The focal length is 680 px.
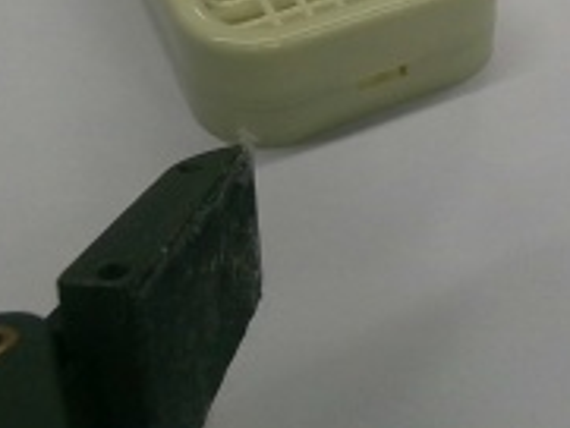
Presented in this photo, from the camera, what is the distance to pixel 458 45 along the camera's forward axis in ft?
0.547

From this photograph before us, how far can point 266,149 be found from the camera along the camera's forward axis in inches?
6.71

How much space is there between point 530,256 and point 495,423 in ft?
0.125

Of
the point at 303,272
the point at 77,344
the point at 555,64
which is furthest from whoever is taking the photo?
the point at 555,64

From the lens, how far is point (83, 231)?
16.3cm

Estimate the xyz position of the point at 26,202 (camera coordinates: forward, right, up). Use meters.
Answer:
(0.168, -0.057, 0.003)

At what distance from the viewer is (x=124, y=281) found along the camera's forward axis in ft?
0.230

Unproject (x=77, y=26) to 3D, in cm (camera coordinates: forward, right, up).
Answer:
(19.9, -5.6, 5.2)

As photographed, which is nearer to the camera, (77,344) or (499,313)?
(77,344)

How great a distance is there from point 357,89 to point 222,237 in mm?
86

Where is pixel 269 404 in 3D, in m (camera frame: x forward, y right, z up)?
(0.137, -0.002, -0.036)

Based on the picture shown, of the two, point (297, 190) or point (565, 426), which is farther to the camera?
point (297, 190)

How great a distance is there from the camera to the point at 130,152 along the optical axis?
17.3 centimetres

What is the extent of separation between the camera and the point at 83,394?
0.243 ft

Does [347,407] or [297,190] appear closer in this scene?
[347,407]

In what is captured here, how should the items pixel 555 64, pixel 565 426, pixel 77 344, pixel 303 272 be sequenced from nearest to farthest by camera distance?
pixel 77 344, pixel 565 426, pixel 303 272, pixel 555 64

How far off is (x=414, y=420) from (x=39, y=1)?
0.511ft

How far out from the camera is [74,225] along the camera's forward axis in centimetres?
16.4

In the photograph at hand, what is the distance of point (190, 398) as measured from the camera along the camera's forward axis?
8.2 centimetres

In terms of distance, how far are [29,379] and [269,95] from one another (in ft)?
0.330

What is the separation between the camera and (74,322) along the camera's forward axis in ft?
0.236

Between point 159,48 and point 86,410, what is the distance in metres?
0.134

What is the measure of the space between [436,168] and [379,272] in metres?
0.031
